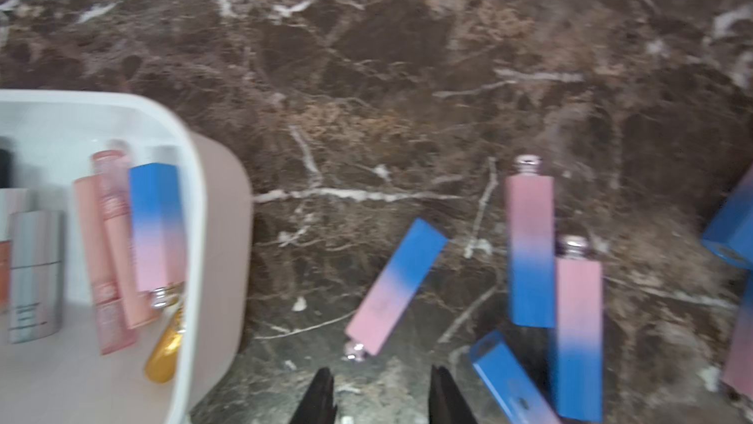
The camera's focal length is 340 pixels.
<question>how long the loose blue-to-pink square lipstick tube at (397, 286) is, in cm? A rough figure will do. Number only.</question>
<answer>8</answer>
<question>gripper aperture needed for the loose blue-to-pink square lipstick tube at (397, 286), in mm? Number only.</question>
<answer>21</answer>
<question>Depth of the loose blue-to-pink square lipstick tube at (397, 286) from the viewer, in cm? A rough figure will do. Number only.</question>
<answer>18</answer>
